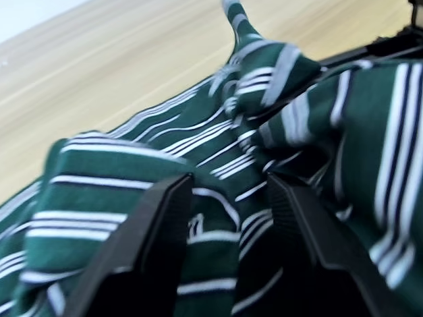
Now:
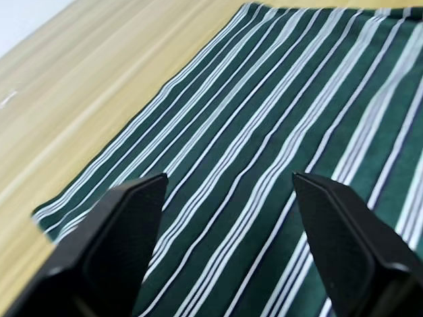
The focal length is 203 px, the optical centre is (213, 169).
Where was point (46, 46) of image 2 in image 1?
[47, 33]
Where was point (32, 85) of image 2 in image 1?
[17, 61]
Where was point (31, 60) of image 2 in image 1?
[31, 41]
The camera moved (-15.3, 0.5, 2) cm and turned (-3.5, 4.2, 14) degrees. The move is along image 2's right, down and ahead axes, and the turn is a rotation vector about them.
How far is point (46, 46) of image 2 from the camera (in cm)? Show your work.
Same point in image 1: (47, 33)
Lens distortion: small
Without the rotation = (47, 33) rotated by (3.5, -4.2, -14) degrees = (-21, 55)
Disparity in x = -21 - 46 = -67 px
Pixels from centre = -21 - 213 = -234 px
Depth = (focal length * move right - pixels from centre * move ahead) / disparity = (203 * (-15.3) - (-234) * 2) / (-67) = (-3105.9 - (-468)) / (-67) = -2637.9 / (-67) = 39.4 cm
